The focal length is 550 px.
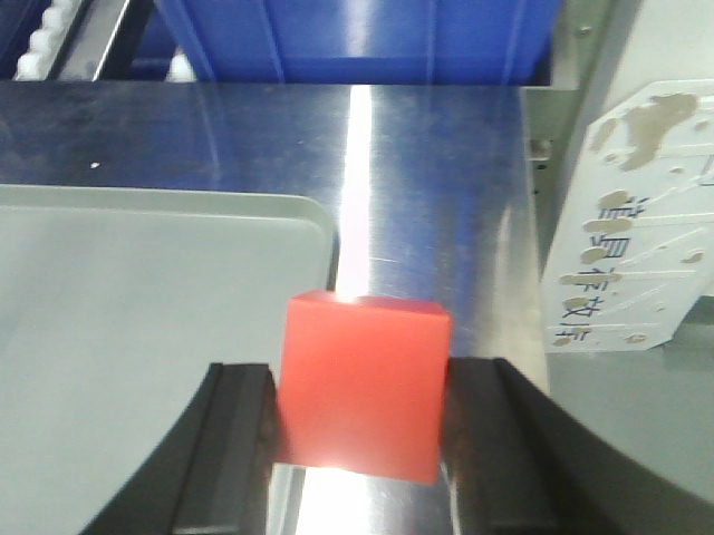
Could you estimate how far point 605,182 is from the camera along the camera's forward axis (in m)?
0.780

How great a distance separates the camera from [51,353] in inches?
13.72

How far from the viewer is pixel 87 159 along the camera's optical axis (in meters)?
0.463

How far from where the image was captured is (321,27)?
1.491 feet

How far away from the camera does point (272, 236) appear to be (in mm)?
391

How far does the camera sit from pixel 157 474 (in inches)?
3.11

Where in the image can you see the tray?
[134, 290]

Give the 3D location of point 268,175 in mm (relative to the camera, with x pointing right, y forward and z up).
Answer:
(-67, 435, 57)

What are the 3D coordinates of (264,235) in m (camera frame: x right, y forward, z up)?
(-0.063, 0.392, 0.008)

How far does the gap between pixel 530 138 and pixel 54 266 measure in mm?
426

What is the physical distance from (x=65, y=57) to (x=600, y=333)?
38.84 inches

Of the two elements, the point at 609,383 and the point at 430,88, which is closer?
the point at 430,88

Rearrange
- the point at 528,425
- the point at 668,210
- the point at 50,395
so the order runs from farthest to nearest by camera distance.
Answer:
the point at 668,210 > the point at 50,395 > the point at 528,425

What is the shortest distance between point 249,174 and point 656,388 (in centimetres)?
97.4

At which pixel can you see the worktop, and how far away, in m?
[424, 202], 0.408 m

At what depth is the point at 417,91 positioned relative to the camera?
48.4 centimetres

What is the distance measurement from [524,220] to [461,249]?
0.171 feet

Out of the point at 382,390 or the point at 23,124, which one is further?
the point at 23,124

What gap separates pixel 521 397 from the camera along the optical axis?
93 millimetres
